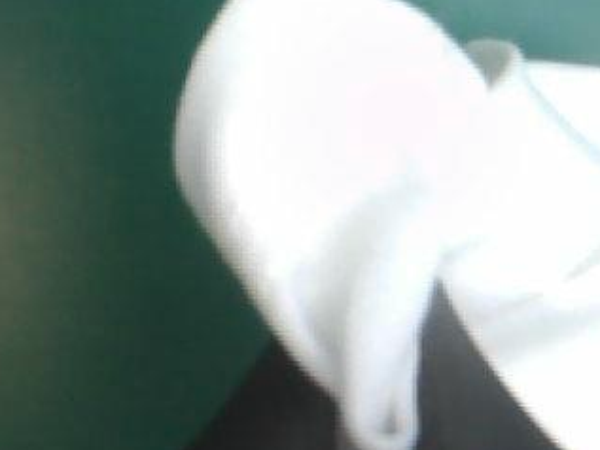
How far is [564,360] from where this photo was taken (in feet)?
0.570

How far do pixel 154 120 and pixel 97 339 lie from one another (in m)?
0.054

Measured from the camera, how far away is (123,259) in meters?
0.224

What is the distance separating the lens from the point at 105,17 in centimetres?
20.7

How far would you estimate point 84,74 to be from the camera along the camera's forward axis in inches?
8.33

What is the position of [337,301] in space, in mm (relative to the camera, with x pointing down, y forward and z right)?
(9, 109, 4)

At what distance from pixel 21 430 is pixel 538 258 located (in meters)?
0.133

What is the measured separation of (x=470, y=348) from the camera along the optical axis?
0.320 feet

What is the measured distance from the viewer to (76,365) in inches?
9.13

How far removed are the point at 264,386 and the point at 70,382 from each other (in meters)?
0.151

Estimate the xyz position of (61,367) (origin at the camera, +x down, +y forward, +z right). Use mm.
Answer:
(33, 232, -55)

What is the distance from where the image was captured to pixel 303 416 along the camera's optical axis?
0.283 feet

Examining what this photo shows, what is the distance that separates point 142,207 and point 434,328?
0.426 ft

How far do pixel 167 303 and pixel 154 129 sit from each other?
42mm

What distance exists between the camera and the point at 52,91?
0.699 ft

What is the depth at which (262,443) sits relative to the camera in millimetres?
83

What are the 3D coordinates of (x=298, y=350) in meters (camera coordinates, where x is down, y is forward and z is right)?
(0.013, 0.098, 0.000)
